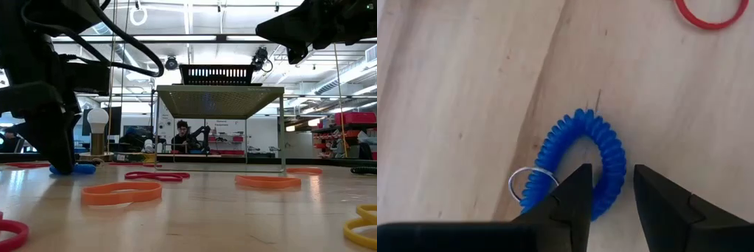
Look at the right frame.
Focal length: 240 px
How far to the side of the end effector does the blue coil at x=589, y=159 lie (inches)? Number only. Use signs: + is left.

+0.5

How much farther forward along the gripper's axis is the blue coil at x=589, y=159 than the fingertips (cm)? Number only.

0.6

